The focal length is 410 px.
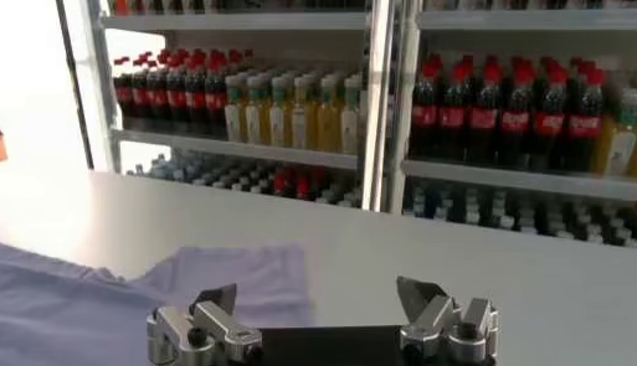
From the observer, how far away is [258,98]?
1.203m

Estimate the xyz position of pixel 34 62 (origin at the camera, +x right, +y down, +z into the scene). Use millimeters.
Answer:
(-1652, -698, 2366)

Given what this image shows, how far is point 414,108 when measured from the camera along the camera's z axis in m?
1.041

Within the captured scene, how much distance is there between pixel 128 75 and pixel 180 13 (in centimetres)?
27.0

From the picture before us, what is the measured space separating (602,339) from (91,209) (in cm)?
65.7

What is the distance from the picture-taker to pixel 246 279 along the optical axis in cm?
44.3

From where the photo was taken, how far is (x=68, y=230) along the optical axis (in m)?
0.547

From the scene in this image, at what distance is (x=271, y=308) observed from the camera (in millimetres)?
395

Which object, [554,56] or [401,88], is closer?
[401,88]

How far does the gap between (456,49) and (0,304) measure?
1259 millimetres

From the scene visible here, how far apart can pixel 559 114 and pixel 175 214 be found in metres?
0.857

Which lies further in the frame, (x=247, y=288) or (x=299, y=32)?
(x=299, y=32)

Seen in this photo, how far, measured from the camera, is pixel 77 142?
96.49 inches

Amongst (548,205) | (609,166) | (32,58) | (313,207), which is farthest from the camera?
(32,58)

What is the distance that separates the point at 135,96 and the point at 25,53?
1.589m

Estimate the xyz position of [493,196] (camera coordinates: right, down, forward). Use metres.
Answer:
(0.503, 0.040, 1.193)

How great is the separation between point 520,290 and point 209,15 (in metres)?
1.066

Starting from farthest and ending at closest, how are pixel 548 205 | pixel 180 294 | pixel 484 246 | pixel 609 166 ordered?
pixel 548 205 > pixel 609 166 > pixel 484 246 > pixel 180 294

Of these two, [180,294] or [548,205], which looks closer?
[180,294]

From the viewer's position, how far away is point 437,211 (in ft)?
3.785

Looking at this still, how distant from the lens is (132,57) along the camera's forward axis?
1.407m

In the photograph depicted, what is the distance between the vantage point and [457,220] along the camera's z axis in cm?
111.4

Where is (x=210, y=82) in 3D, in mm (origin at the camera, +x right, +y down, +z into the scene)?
(-321, -297, 1226)
